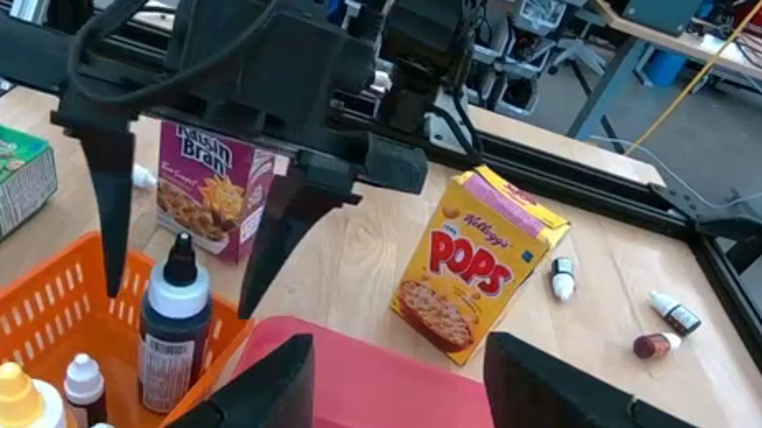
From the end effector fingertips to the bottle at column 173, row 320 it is 16.5 cm.
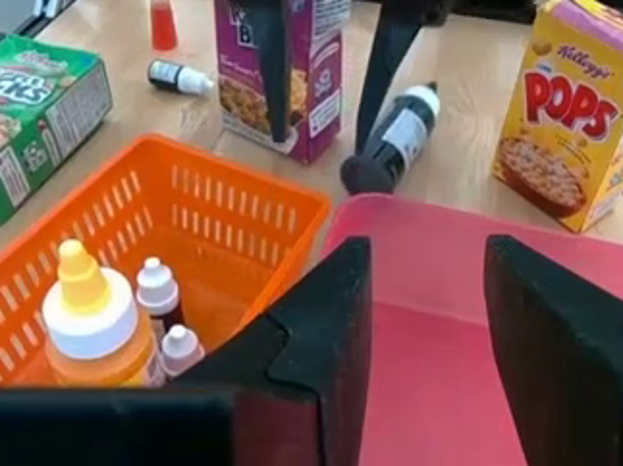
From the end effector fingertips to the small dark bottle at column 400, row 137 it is 27.6 cm.
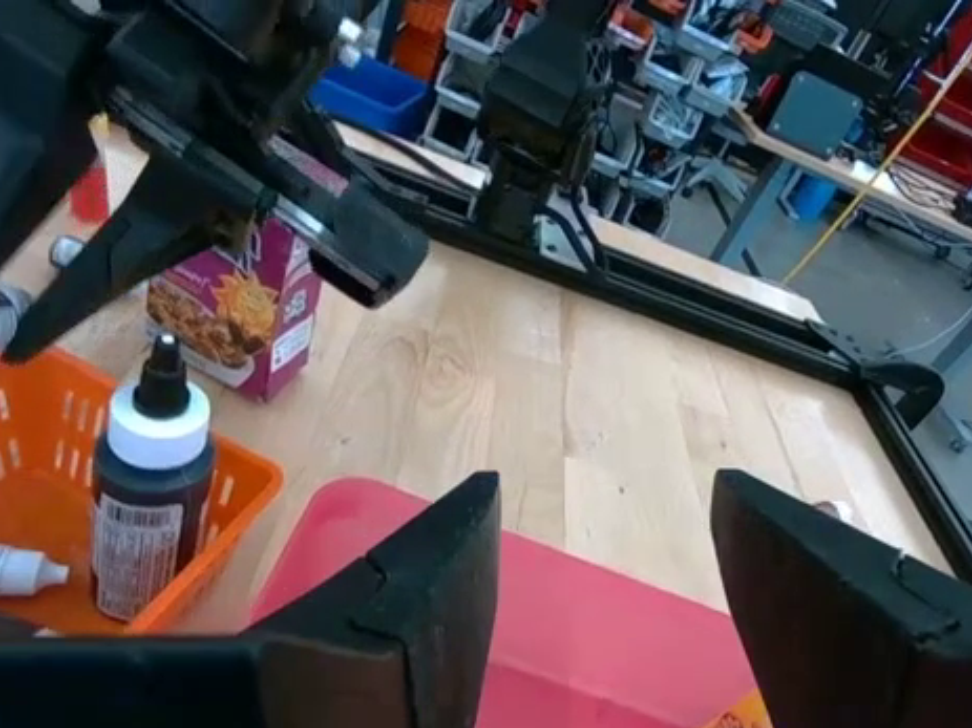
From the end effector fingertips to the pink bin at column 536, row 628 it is 19.3 cm.
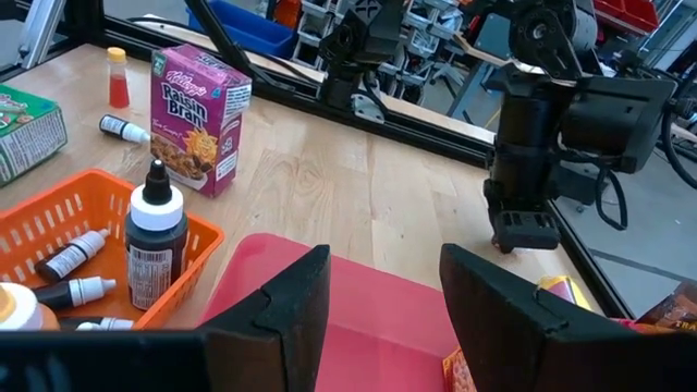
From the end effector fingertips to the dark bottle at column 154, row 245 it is 15.8 cm.
